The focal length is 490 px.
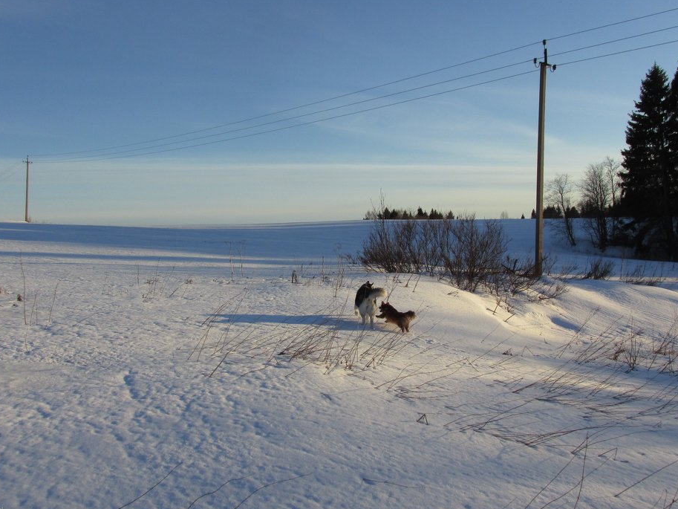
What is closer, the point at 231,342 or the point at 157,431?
the point at 157,431

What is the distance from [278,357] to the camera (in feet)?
15.7

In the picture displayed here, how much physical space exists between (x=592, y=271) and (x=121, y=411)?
18251 millimetres

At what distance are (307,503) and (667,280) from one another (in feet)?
72.1

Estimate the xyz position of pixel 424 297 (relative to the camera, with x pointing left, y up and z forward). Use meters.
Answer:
(-1.58, -0.80, 9.06)

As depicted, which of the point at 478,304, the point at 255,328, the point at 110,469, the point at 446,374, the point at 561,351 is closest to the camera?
the point at 110,469

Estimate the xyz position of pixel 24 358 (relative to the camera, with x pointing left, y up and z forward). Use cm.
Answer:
(282, -94, 441)

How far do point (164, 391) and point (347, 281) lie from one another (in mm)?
6600

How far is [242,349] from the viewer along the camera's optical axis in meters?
4.96

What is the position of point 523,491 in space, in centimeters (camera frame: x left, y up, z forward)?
(-98, -126, 259)

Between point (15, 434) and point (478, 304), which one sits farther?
point (478, 304)

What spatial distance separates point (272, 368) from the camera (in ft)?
14.4

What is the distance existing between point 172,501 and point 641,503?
238cm

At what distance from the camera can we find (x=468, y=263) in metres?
12.1

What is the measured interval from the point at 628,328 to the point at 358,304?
749 centimetres

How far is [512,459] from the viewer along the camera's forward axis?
2990mm

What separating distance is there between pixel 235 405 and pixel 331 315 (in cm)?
365

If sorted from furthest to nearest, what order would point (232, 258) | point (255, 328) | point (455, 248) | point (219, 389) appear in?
point (232, 258) → point (455, 248) → point (255, 328) → point (219, 389)

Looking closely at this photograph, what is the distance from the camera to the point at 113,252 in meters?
16.7

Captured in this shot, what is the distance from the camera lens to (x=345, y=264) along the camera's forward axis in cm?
1489

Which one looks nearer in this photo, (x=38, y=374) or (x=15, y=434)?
(x=15, y=434)

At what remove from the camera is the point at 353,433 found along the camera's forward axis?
3.15 metres

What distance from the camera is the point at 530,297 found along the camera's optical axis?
1194cm
